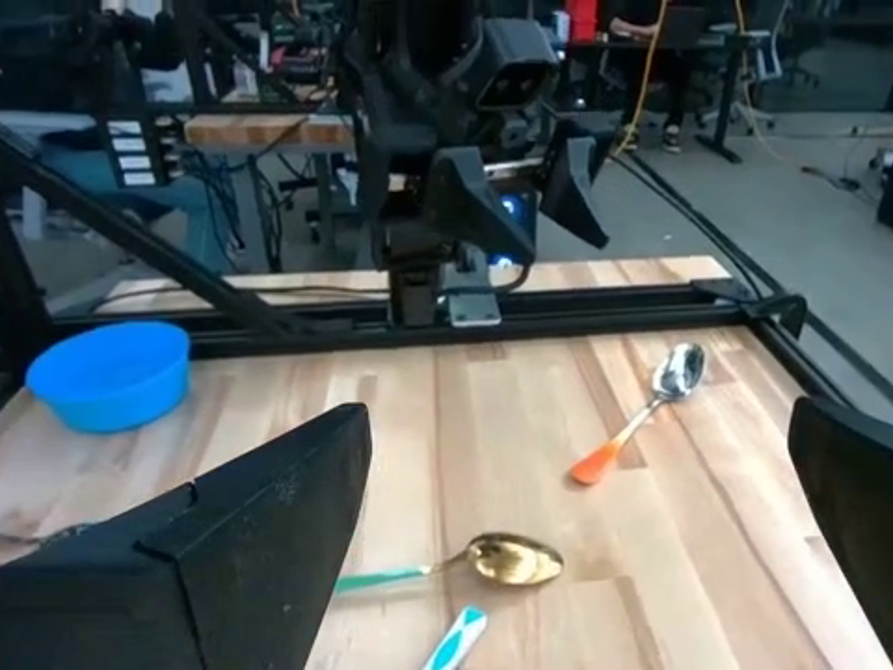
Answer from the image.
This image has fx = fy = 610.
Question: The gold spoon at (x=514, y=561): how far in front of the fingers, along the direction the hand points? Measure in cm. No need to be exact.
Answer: 22 cm

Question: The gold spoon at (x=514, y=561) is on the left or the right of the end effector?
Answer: left

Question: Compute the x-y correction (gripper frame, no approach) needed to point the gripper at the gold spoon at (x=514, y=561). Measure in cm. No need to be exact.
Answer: 3 cm to the left, then 22 cm down

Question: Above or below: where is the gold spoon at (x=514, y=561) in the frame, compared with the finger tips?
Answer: below

